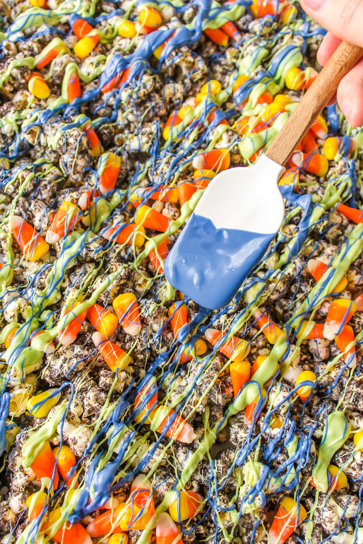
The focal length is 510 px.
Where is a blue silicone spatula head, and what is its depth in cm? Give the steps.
Position in the image: (227, 233)
Endpoints: (188, 295), (272, 160)
Span in pixels = sqrt((272 - 188)^2 + (295 - 160)^2) = 159 px
True span ≈ 6.9 cm
Depth = focal length * true span / span in pixels = 510 * 6.9 / 159 = 22.1 cm
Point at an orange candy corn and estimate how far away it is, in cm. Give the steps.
Position in the image: (45, 464)
Endpoints: (44, 442), (53, 488)
Span in pixels = sqrt((53 - 44)^2 + (488 - 442)^2) = 47 px
True span ≈ 2.1 cm
Depth = focal length * true span / span in pixels = 510 * 2.1 / 47 = 22.8 cm
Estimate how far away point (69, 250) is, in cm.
24.9
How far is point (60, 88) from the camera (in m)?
0.286
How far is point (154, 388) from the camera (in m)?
0.233
